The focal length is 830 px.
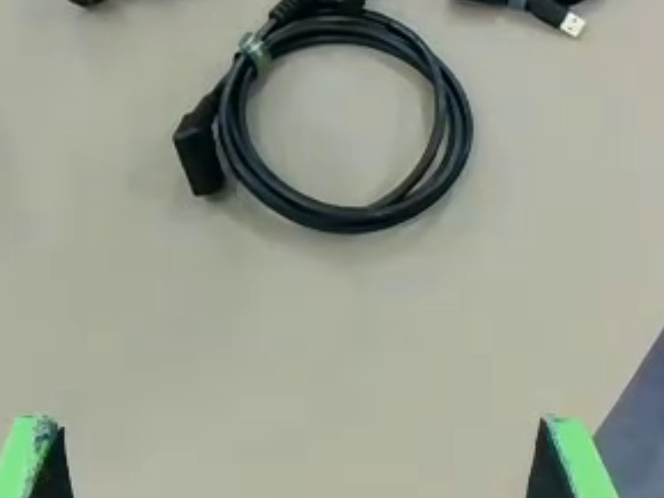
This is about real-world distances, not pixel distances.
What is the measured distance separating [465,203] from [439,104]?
5.8 cm

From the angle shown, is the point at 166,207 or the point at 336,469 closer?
the point at 336,469

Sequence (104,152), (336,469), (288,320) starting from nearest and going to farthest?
(336,469) < (288,320) < (104,152)

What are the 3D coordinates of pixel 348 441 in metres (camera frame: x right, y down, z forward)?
(0.009, 0.100, 0.424)

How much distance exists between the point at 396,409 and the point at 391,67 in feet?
0.673

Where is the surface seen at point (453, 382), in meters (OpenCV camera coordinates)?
(0.065, 0.070, 0.433)

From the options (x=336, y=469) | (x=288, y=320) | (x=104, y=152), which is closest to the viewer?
(x=336, y=469)

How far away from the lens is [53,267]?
458mm

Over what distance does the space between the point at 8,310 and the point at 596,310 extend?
33.0 cm

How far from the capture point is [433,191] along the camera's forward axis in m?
0.451

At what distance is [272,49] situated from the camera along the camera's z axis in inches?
19.36

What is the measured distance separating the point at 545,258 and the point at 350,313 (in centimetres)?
11.3

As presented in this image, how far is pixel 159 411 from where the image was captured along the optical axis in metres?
0.430

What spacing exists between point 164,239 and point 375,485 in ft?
0.586

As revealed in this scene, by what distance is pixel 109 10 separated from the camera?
0.516 meters

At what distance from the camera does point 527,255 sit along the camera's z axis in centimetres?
45.6

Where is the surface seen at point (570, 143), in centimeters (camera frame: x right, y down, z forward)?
(14.2, -6.2, 47.8)

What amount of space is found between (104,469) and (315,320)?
139mm

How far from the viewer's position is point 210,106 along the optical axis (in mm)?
467

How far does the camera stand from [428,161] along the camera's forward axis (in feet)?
1.490

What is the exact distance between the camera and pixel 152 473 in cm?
42.0

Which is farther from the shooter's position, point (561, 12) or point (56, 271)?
point (561, 12)
